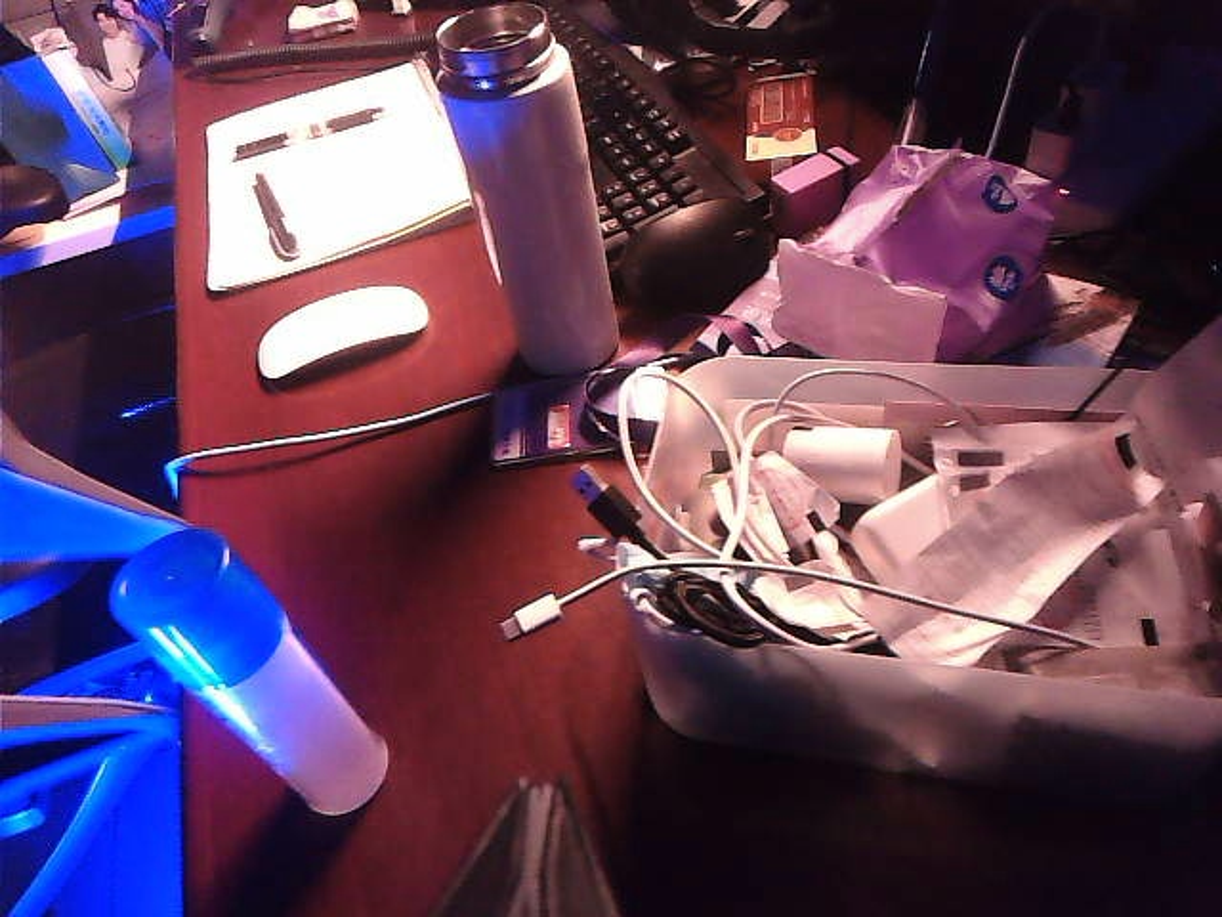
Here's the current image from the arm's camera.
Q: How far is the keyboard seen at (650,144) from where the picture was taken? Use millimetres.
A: ~640 millimetres
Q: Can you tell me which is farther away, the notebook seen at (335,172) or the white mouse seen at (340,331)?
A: The notebook
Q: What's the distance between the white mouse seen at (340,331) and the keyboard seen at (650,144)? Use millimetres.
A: ~261 millimetres
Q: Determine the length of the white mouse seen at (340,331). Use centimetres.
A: ~11.7 centimetres
